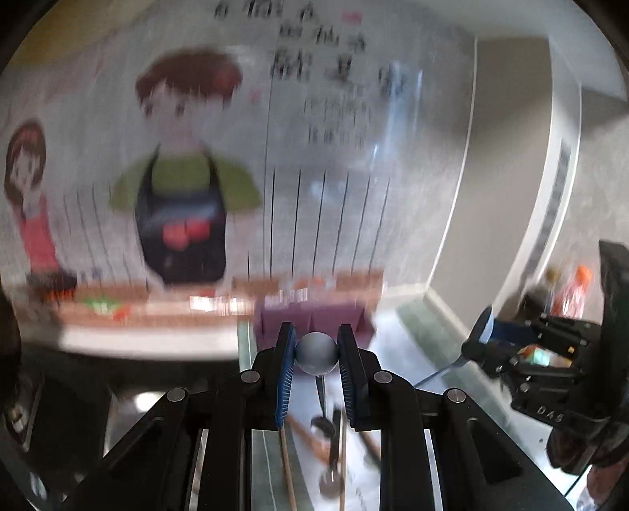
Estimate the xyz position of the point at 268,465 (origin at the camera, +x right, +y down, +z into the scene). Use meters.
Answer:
(-0.062, 0.277, 0.232)

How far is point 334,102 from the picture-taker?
1.067 ft

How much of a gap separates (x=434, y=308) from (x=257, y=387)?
0.558 metres

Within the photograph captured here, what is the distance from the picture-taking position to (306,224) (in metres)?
0.418

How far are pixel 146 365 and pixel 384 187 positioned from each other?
54.9cm

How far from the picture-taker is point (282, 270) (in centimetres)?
45.1

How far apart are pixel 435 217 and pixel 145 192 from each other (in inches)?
21.83

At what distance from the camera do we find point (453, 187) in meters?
0.455

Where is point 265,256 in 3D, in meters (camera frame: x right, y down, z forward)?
(-0.086, 0.002, 0.428)

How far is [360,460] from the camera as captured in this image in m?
0.259

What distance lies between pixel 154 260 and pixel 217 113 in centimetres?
27.0

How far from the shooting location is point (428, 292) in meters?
0.563

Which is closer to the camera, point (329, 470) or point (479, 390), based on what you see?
point (329, 470)

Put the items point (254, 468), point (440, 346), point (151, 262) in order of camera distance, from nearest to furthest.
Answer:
point (254, 468) < point (151, 262) < point (440, 346)

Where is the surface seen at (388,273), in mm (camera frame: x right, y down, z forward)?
(163, 39, 524)

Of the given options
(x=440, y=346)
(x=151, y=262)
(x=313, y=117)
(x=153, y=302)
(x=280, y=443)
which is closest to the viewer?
(x=280, y=443)

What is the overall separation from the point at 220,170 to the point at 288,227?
14.7 centimetres

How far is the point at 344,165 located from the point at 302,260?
0.186m

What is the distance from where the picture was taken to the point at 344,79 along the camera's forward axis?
0.308 metres

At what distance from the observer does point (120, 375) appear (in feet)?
1.000

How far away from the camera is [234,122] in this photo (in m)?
0.306

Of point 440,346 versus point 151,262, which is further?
point 440,346

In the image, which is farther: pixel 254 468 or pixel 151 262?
pixel 151 262
